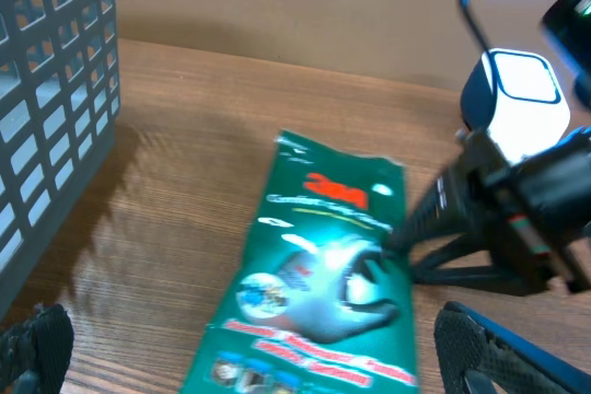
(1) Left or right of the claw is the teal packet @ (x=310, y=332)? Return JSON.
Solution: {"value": "right"}
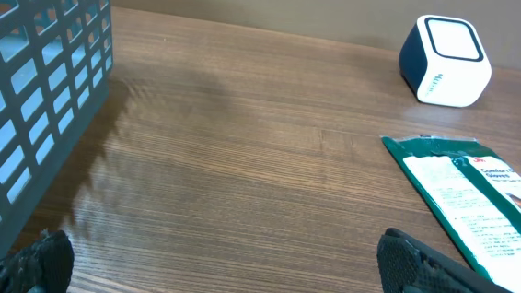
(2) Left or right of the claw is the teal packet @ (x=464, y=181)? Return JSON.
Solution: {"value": "right"}
